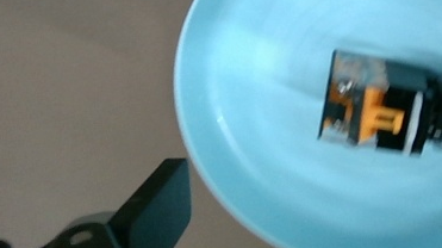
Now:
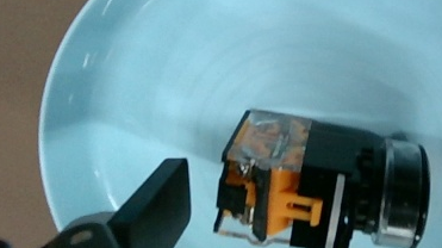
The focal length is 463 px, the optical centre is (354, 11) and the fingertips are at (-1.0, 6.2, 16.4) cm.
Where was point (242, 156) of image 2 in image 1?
[341, 80]
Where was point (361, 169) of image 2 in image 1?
[433, 89]
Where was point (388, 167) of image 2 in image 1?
out of view
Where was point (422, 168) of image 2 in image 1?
out of view
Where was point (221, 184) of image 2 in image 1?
[326, 100]
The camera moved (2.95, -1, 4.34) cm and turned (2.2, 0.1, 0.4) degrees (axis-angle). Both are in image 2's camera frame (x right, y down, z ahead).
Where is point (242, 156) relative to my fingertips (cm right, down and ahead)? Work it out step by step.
Same point in image 1: (341, 80)
Lens distortion: small
Corrected for the turn = (341, 80) rotated by (-2.2, -0.1, -0.4) degrees = (341, 98)
Disparity in x = 341 - 242 = 99 px
Pixels from centre = 341 - 354 = -13 px
Depth = (focal length * move right - pixels from centre * move ahead) / disparity = (463 * 2.95 - (-13) * 4.34) / 99 = (1365.85 - (-56.42)) / 99 = 1422.27 / 99 = 14.4 cm
Right of the camera = (x - centre x) * depth / focal length = (242 - 354) * 14.4 / 463 = -3.5 cm
Down from the camera = (y - centre y) * depth / focal length = (156 - 11) * 14.4 / 463 = 4.5 cm
Offset = (right, down, depth) - fingertips = (-3.5, 4.5, 14.4) - (-1.0, 6.2, 16.4) = (-2.5, -1.7, -2.0) cm
Between the fingers? no
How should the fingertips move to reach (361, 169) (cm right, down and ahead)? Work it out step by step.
Same point in image 1: (433, 89)
Lens distortion: small
Corrected for the turn = (433, 89) rotated by (-2.2, -0.1, -0.4) degrees = (433, 107)
Disparity in x = 433 - 361 = 72 px
Pixels from centre = 433 - 354 = 79 px
Depth = (focal length * move right - pixels from centre * move ahead) / disparity = (463 * 2.95 - 79 * 4.34) / 72 = (1365.85 - 342.86) / 72 = 1022.99 / 72 = 14.2 cm
Right of the camera = (x - centre x) * depth / focal length = (361 - 354) * 14.2 / 463 = 0.2 cm
Down from the camera = (y - centre y) * depth / focal length = (169 - 11) * 14.2 / 463 = 4.8 cm
Offset = (right, down, depth) - fingertips = (0.2, 4.8, 14.2) - (-1.0, 6.2, 16.4) = (1.2, -1.4, -2.2) cm
Between the fingers? maybe
